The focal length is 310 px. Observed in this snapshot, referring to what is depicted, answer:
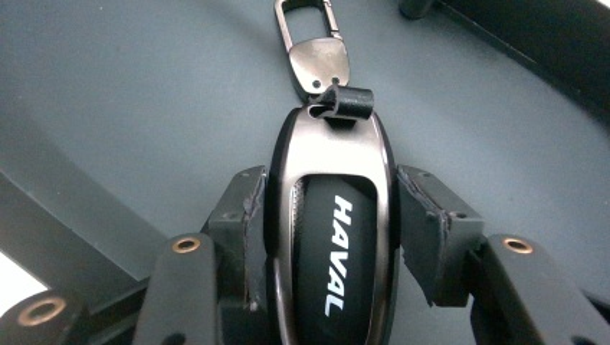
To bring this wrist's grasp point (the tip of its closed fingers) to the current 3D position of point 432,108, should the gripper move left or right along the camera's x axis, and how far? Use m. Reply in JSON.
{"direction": "right", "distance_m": 0.040}

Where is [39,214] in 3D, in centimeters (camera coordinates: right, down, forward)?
(-7.8, 1.3, 9.2)

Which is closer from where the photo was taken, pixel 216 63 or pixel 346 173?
pixel 346 173

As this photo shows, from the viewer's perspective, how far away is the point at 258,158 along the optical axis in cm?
11.4

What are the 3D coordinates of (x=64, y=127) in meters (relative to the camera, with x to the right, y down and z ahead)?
(-0.087, -0.016, 0.112)

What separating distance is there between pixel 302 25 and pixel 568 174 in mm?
116

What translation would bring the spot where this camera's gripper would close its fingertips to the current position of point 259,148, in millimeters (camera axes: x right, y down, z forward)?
(-25, -15, 2)

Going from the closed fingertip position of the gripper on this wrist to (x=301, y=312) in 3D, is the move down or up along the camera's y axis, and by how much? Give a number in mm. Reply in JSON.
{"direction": "down", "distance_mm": 31}

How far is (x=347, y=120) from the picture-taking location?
92mm

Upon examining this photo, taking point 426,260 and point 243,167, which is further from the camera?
point 243,167

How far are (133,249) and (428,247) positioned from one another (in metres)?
0.095

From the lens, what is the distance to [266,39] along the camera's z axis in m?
0.120

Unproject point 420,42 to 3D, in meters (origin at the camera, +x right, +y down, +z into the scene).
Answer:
(0.046, -0.051, 0.122)

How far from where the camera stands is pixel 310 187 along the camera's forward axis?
8.7cm

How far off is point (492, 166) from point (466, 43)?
0.161 ft

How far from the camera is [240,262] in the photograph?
0.069 meters

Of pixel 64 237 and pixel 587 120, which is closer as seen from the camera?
pixel 64 237

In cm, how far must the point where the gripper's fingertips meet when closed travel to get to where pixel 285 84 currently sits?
4.3

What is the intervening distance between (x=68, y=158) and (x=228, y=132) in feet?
0.188

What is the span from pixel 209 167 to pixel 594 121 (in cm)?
14.7

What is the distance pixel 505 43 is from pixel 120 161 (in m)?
0.153

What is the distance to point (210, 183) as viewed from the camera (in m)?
0.112

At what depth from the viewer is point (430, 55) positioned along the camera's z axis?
121 mm

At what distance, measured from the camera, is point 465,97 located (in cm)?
11.9

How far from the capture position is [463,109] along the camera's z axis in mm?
119
